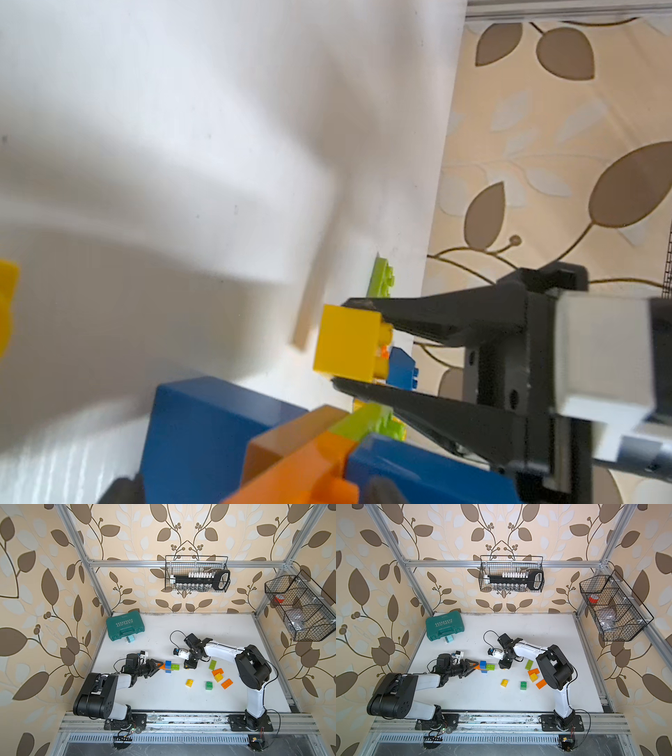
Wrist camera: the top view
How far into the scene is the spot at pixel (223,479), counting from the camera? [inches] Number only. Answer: 5.1
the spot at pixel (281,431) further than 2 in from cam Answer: Yes.
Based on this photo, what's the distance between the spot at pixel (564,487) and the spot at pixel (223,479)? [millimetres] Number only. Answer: 156
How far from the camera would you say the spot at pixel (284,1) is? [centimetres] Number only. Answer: 16.8
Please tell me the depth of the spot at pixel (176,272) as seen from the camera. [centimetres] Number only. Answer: 13.1
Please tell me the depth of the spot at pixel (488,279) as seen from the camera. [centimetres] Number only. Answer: 81.8
